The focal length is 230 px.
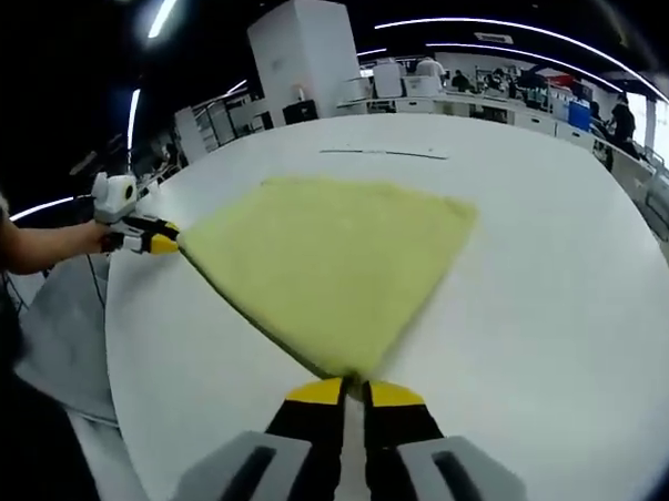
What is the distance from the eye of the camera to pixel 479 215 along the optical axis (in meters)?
0.21

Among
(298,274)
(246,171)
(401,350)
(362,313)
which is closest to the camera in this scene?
(401,350)

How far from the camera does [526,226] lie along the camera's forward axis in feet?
0.60

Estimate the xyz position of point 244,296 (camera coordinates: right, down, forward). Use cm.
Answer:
(-7.9, 3.9, 19.3)

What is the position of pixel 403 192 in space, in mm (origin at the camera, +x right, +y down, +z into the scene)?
(82, -72, 270)

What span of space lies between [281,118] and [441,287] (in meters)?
3.30

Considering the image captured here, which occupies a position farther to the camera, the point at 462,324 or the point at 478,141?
the point at 478,141

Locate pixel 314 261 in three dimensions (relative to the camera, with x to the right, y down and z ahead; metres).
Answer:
(-0.017, 0.009, 0.205)

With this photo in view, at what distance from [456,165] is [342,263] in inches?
10.62

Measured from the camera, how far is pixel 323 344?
0.462 feet

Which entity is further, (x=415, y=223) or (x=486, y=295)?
(x=415, y=223)

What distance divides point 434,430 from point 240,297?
180 mm

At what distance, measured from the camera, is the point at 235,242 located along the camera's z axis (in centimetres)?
27.0

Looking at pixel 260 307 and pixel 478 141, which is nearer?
pixel 260 307

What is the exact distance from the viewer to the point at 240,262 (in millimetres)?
234

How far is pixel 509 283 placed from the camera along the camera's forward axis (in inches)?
5.52

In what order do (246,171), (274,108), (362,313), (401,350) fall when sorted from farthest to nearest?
1. (274,108)
2. (246,171)
3. (362,313)
4. (401,350)

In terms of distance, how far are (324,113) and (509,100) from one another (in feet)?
12.54

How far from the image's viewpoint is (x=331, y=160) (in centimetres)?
44.6

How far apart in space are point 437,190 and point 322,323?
218mm

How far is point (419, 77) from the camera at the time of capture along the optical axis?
65.51 inches

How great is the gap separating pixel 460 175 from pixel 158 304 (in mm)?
439

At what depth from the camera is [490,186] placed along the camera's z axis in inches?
10.01
